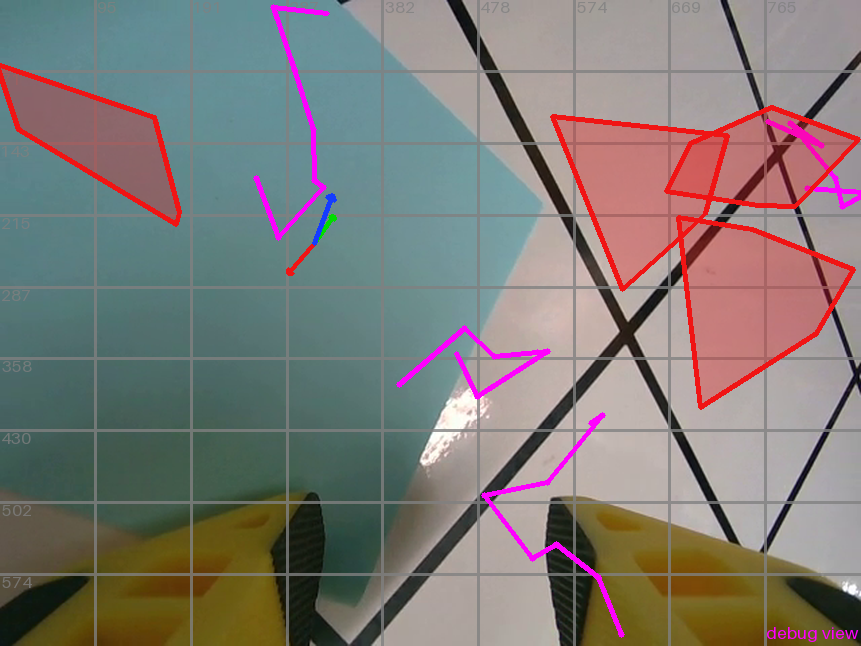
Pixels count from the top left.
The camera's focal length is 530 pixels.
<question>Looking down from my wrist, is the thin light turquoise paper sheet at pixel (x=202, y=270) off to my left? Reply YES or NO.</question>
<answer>YES</answer>
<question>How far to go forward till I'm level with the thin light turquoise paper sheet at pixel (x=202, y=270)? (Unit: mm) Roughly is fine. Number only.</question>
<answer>13</answer>
